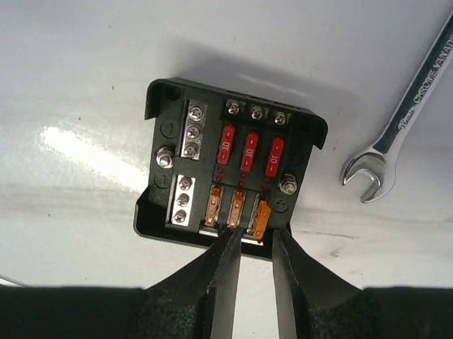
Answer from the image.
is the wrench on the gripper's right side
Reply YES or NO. YES
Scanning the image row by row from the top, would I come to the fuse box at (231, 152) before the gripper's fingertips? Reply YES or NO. YES.
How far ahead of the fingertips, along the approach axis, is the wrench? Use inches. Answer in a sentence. The gripper's remaining advance to be level with the wrench is 2.2 inches.
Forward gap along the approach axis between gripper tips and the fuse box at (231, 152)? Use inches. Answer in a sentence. The along-axis distance from the fingertips to the fuse box works out to 1.6 inches.
